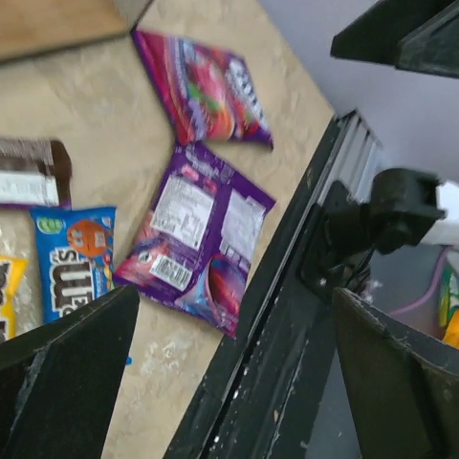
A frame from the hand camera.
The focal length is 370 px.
Question: Does the blue packet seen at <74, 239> sit left of your fingertips?
Answer: Yes

Question: In the photo, does the blue packet lie right or left of the purple candy bag seen at <188, 260>?
Answer: left

